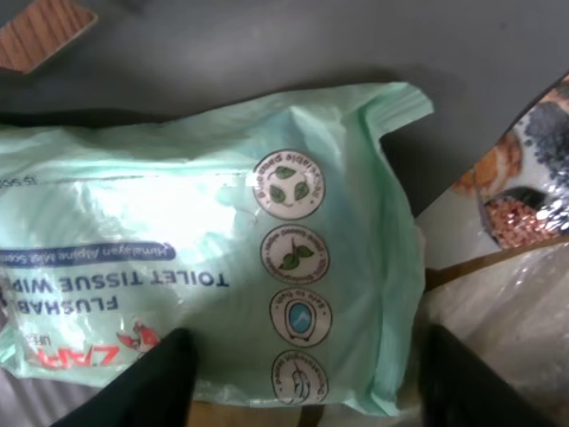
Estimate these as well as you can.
[request] Tell me how far into the scene the surface at (59, 115) sits, measured from the camera. Report lengths in inches. Just the number.
[reply] 4.0
[request] From this vantage point, how far off is the surface at (247, 43)? Report lengths in inches. Just the number.
[reply] 3.4
[request] At what distance from the camera does the surface at (155, 77) appear? Report lengths in inches. Just the number.
[reply] 3.7
[request] From where this photo was taken, how far away is the surface at (132, 84)? Report lengths in inches. Just the number.
[reply] 3.8
[request] How far do you reckon the surface at (132, 84) is from the surface at (31, 106)? Report lengths in inches. Just the number.
[reply] 1.1
[request] Depth reading at the surface at (80, 39)? Report lengths in inches. Just the number.
[reply] 3.3
